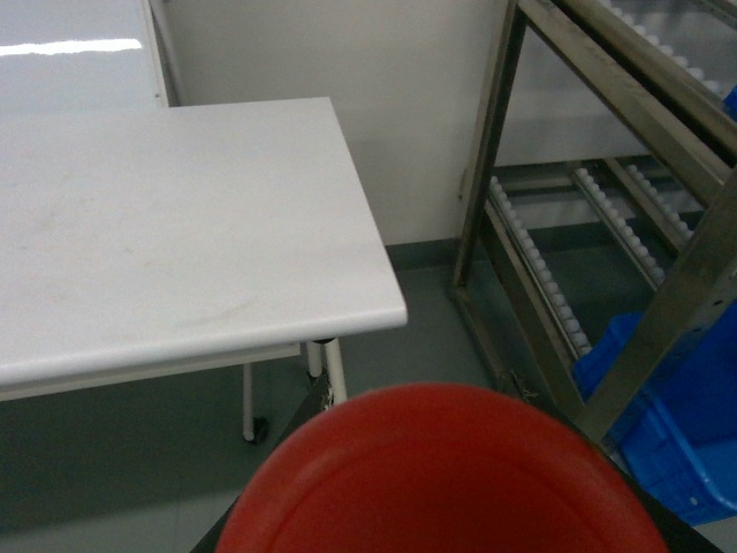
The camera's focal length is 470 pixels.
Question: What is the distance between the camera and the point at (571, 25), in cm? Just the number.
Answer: 73.8

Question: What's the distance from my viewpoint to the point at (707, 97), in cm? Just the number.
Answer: 56.6

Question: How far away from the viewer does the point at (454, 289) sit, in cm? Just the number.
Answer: 138.9

